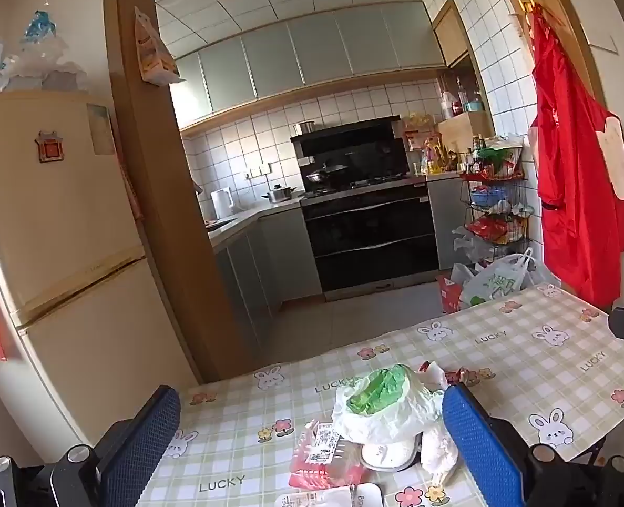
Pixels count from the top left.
- hey which is further back, the cream fridge seen at (63, 238) or the red packet seen at (323, 462)
- the cream fridge
- For this image, is point (283, 141) less than 200 cm away from the camera? Return a boolean.
- false
- Quick one: depth of the checked table seen at (546, 359)? Give it in centimeters.
- approximately 55.2 cm
- Depth reading at point (215, 311)? Give it in centimeters.
- approximately 112.9 cm
- Looking at this photo, is point (122, 199) farther from the camera than point (402, 401)? Return a boolean.
- true
